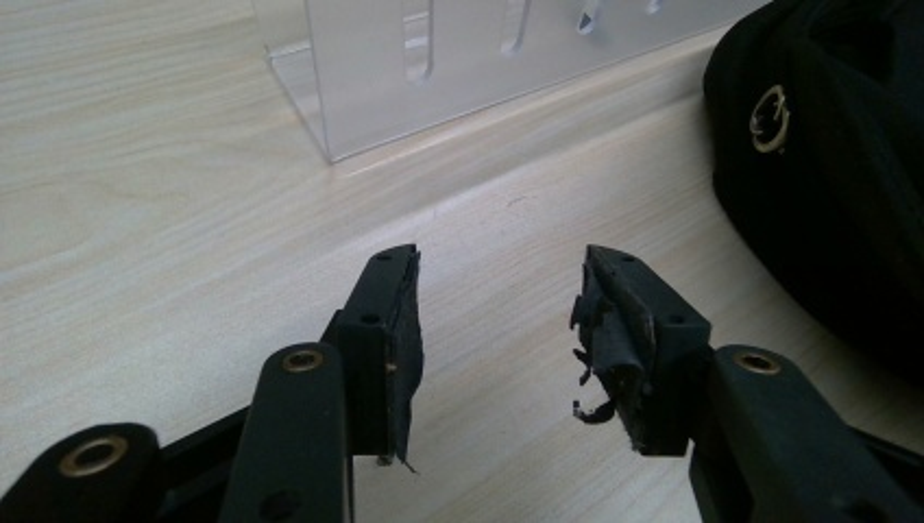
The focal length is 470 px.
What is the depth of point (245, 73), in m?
0.193
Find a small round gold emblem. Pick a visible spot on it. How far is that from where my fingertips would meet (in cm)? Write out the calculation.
Where the fingertips would meet: at (502, 293), depth ≈ 11.4 cm
Small round gold emblem: at (770, 118), depth ≈ 16.3 cm
Ahead = object depth - fingertip depth = 16.3 - 11.4 = 4.9 cm
Right of the fingertips ≈ 9.8 cm
Down from the fingertips ≈ -5.7 cm
Straight-line distance = √(ahead² + right² + down²) = √(4.9² + 9.8² + (-5.7)²) = 12.4 cm
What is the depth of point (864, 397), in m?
0.161
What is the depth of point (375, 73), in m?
0.150
